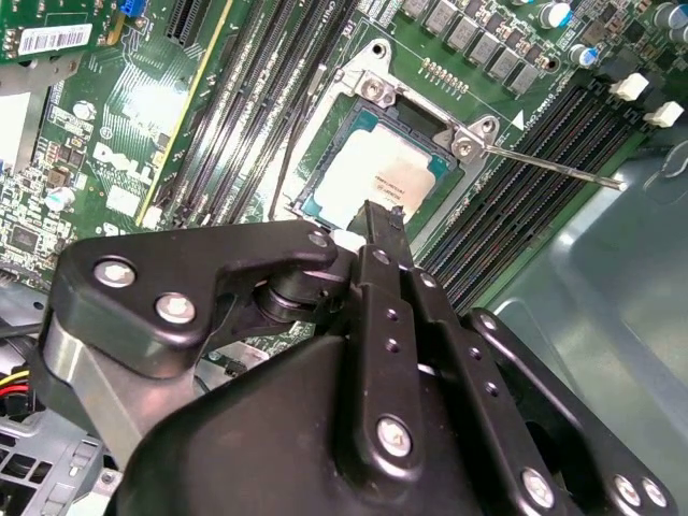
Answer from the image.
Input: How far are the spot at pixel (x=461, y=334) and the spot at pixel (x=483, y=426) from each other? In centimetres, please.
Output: about 2.8cm
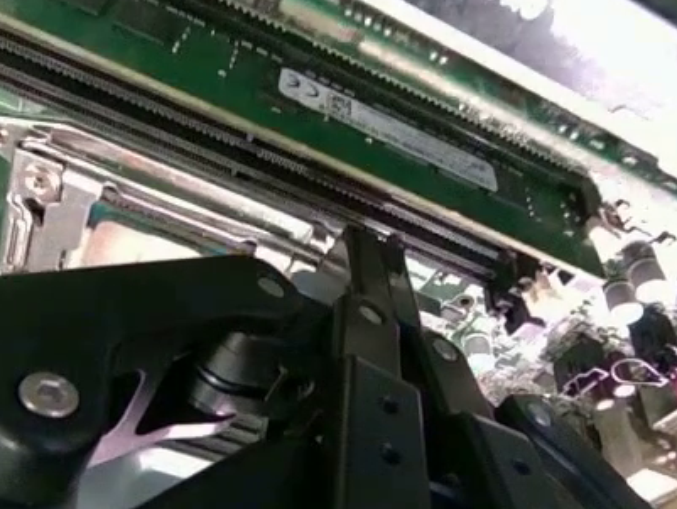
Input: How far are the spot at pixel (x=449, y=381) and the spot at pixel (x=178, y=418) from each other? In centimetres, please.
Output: about 4.7cm
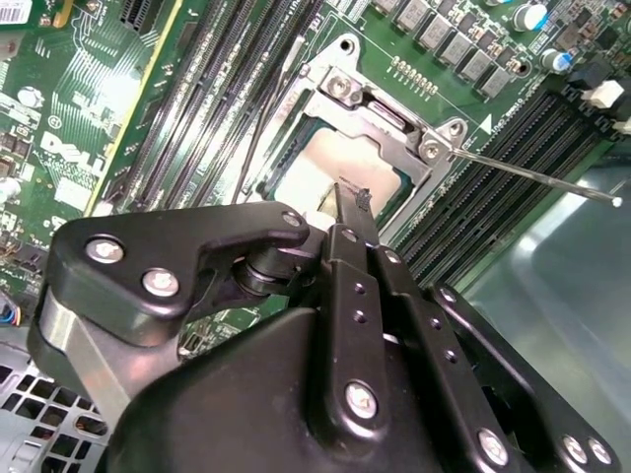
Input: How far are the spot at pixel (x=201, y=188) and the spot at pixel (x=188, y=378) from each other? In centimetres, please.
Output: about 12.1cm
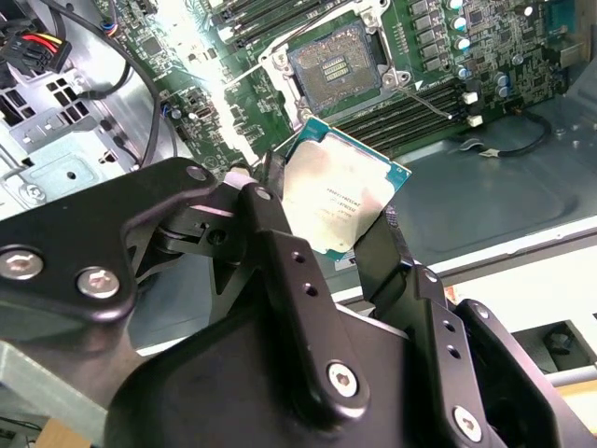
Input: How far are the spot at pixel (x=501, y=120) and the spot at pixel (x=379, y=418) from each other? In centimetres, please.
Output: about 30.4cm
